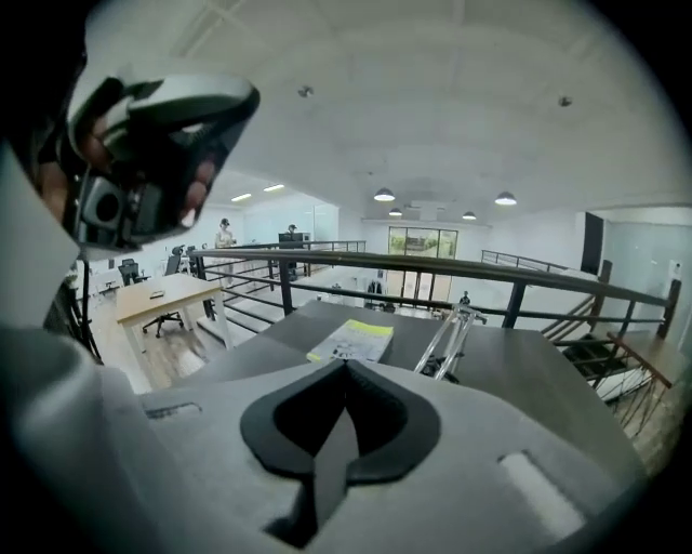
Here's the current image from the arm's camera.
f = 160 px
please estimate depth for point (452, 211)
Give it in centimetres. 582.0 centimetres
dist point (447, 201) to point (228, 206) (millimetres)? 8807 millimetres
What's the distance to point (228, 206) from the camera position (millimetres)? 5289 millimetres
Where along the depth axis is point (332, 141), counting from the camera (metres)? 3.215 metres
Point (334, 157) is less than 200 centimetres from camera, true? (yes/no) no
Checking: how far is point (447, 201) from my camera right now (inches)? 227.7 inches
